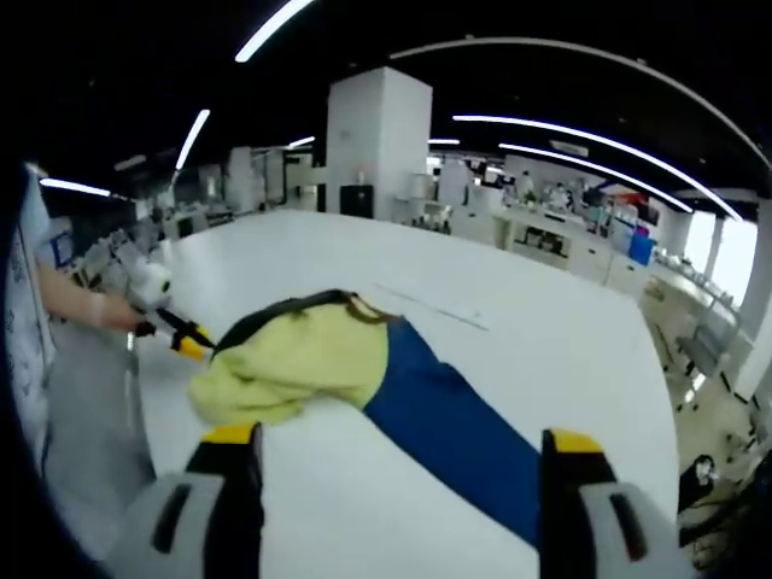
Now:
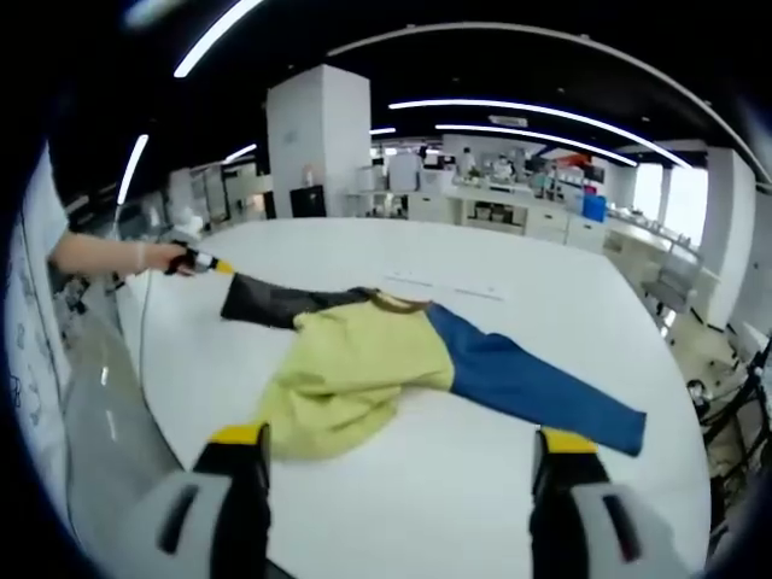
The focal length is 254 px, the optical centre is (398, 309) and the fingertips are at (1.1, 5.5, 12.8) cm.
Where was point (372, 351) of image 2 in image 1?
[312, 352]
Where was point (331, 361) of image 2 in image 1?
[270, 351]
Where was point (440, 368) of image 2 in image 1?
[365, 385]
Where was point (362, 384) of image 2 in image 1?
[285, 379]
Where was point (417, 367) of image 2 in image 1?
[343, 377]
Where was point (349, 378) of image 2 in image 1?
[277, 370]
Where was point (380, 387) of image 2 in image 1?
[299, 387]
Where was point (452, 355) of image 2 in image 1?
[387, 375]
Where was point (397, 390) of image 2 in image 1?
[309, 393]
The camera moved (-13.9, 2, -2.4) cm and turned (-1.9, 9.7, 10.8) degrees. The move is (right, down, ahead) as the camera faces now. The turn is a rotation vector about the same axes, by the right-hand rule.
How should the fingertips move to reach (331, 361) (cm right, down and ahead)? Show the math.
Same point in image 1: (270, 351)
Lens distortion: too large to triangulate
Depth: about 33.4 cm
Right of the camera: about -9.2 cm
Down from the camera: about 7.2 cm
From the fingertips = (right, down, depth) - fingertips = (-9.2, 7.2, 33.4) - (1.1, 5.5, 12.8) = (-10.3, 1.7, 20.6) cm
Is that point where the fingertips would close? no
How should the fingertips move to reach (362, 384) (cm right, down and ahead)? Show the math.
Same point in image 1: (285, 379)
Lens distortion: too large to triangulate
Depth: about 29.5 cm
Right of the camera: about -4.3 cm
Down from the camera: about 9.1 cm
From the fingertips = (right, down, depth) - fingertips = (-4.3, 9.1, 29.5) - (1.1, 5.5, 12.8) = (-5.4, 3.6, 16.7) cm
Is that point where the fingertips would close? no
